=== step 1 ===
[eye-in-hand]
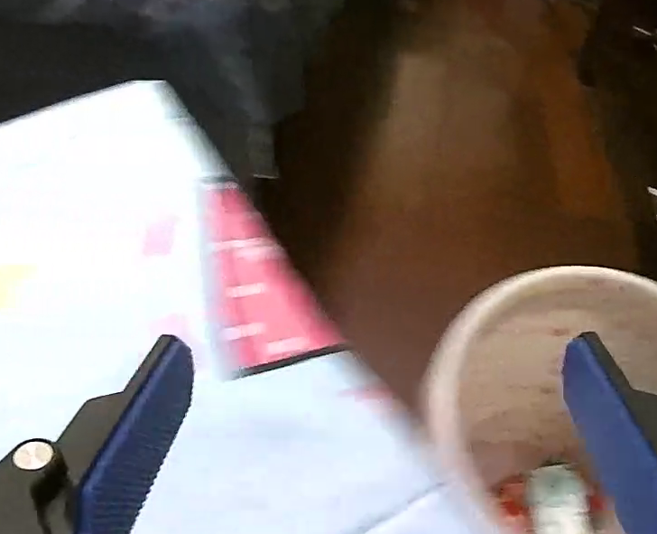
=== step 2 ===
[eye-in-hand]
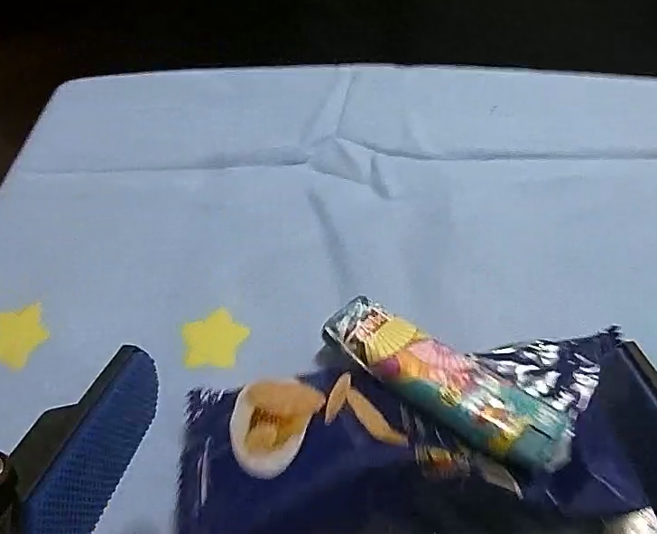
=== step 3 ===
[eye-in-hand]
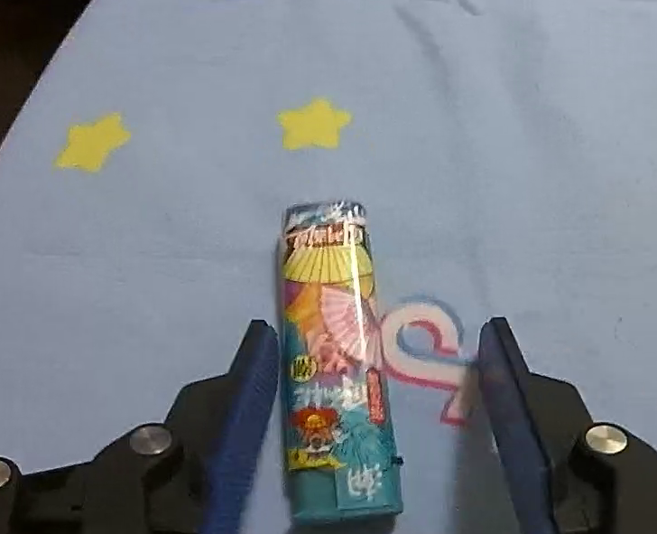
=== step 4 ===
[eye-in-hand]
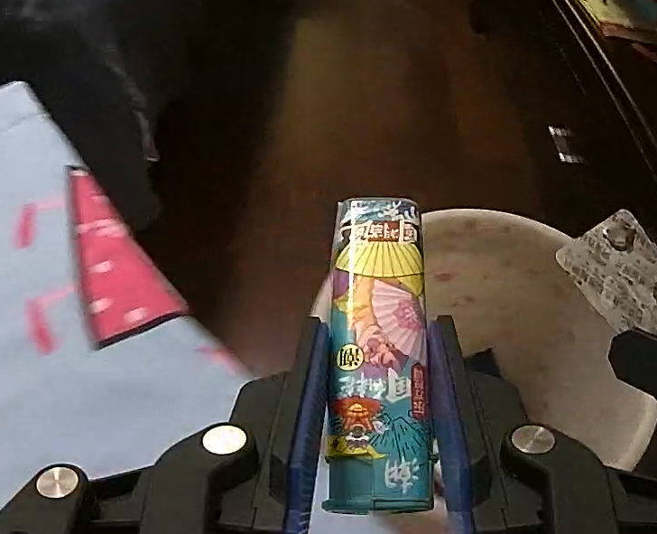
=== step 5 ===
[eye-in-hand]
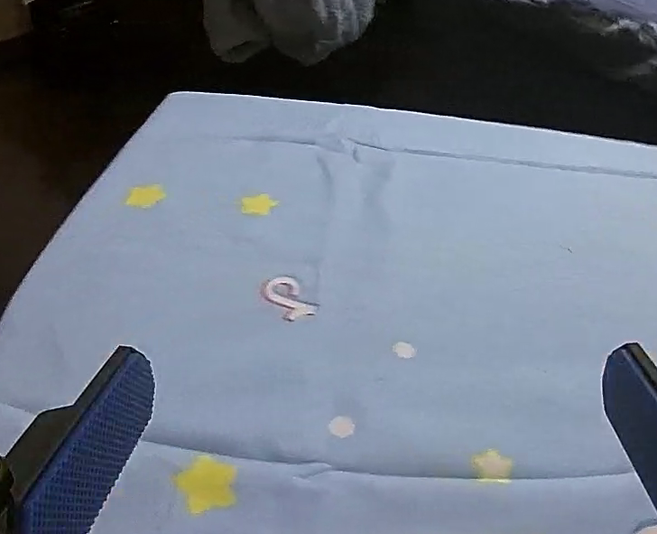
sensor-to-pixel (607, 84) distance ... 66 cm.
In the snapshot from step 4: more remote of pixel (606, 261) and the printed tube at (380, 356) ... Pixel (606, 261).
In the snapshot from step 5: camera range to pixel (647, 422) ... 9 cm.
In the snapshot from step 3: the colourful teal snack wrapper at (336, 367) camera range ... 12 cm.
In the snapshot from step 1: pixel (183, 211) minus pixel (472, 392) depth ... -15 cm.
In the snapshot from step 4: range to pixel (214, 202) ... 94 cm.
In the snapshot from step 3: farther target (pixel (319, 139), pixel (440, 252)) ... Pixel (319, 139).
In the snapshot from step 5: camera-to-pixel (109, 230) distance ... 33 cm.
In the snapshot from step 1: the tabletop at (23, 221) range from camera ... 27 cm.
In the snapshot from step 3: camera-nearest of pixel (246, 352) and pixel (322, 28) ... Pixel (246, 352).
